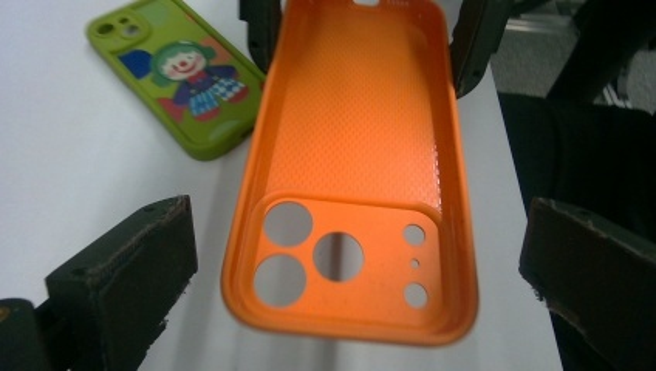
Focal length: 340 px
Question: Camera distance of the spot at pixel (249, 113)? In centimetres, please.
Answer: 21.7cm

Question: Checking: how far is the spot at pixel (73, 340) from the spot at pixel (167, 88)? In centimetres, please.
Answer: 19.9cm

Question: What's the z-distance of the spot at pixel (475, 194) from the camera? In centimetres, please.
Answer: 21.6cm

